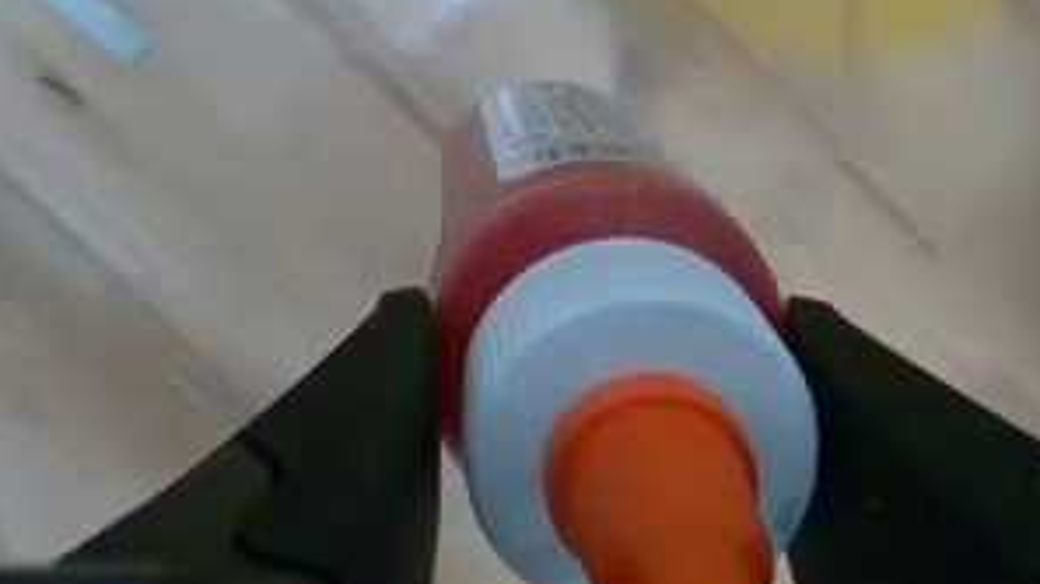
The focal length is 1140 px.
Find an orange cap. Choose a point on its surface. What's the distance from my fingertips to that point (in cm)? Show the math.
Where the fingertips would meet: at (610, 347), depth ≈ 10.9 cm
Orange cap: at (649, 459), depth ≈ 7.5 cm
Ahead = object depth - fingertip depth = 7.5 - 10.9 = -3.4 cm
Right of the fingertips ≈ -0.1 cm
Down from the fingertips ≈ 0.2 cm
Total distance = √(ahead² + right² + down²) = √((-3.4)² + (-0.1)² + 0.2²) = 3.4 cm
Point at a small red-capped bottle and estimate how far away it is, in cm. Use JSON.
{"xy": [625, 393], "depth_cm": 8.1}
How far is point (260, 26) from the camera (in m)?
0.278
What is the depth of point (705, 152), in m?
0.288
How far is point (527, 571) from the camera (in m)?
0.086
